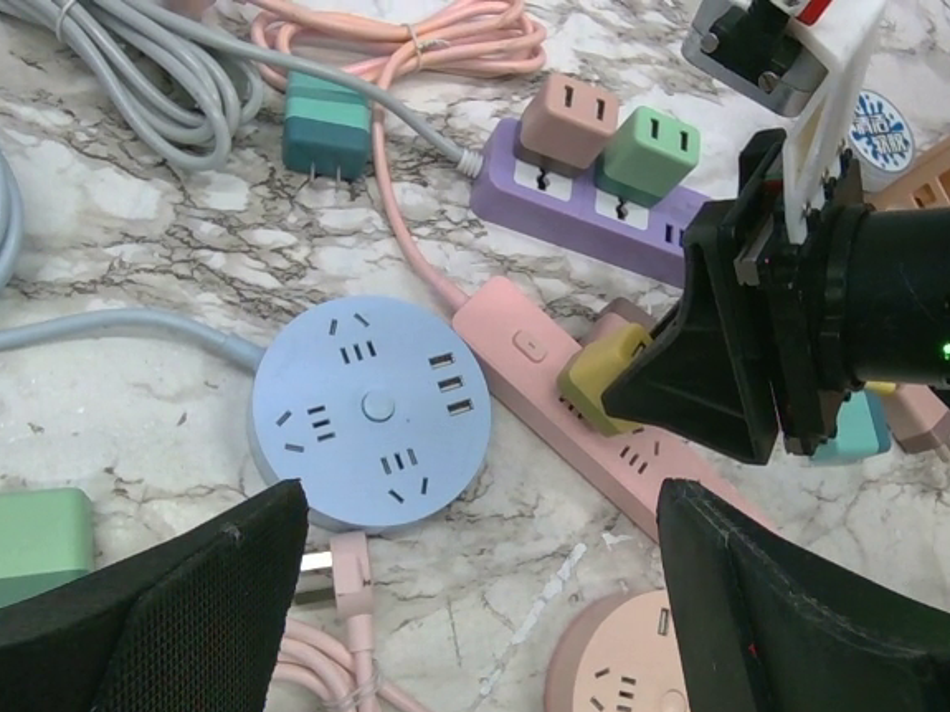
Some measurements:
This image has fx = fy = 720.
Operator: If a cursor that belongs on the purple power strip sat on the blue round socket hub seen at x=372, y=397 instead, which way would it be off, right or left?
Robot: Left.
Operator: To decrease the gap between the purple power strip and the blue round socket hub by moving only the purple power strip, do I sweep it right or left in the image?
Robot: Left.
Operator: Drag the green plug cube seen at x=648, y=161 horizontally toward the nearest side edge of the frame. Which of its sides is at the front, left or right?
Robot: Right.
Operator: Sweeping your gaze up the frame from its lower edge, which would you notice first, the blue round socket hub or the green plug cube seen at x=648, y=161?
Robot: The blue round socket hub.
